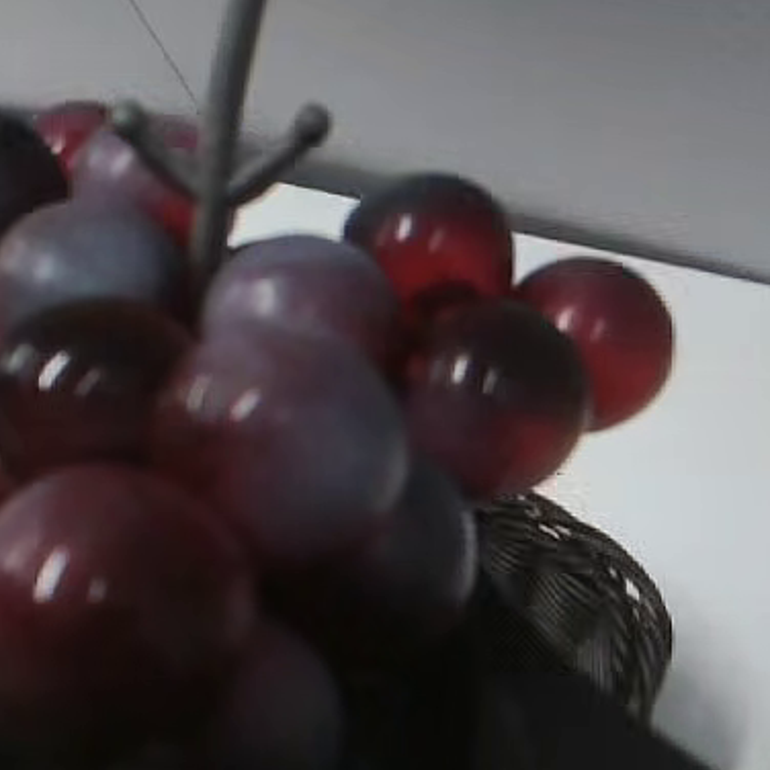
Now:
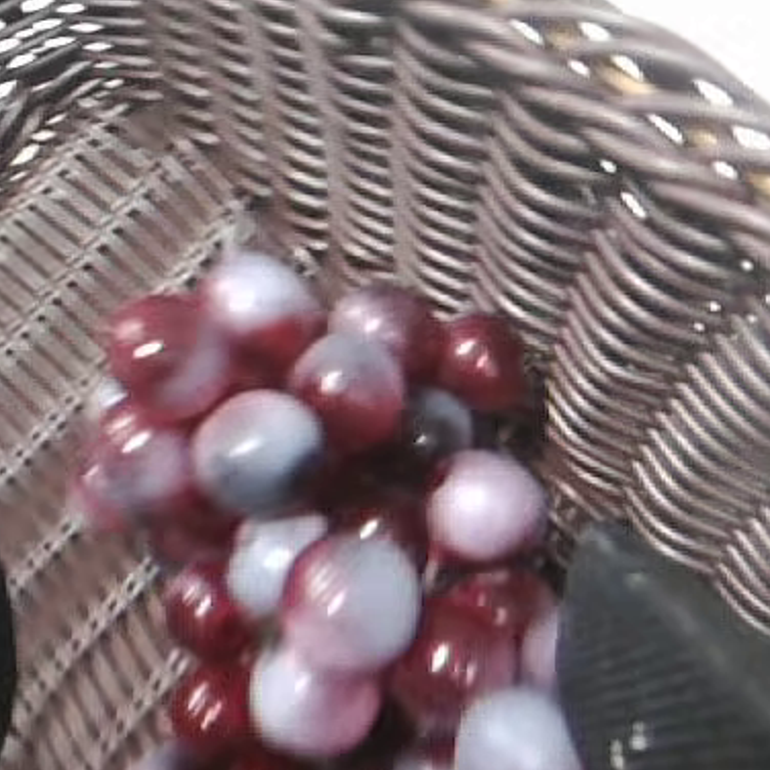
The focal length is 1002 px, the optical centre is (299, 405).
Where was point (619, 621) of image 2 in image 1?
on the gripper
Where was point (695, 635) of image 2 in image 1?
on the gripper
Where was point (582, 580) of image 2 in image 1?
on the gripper
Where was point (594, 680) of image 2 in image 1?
on the gripper
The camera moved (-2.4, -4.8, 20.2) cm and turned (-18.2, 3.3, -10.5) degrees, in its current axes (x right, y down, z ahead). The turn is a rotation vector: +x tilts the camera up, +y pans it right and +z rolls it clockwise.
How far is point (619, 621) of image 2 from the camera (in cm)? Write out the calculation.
Match in image 1: it moves with the camera, so can't triangulate
Depth by eye ≈ 10.2 cm
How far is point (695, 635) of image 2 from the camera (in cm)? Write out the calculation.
Match in image 1: it moves with the camera, so can't triangulate
Depth by eye ≈ 9.1 cm
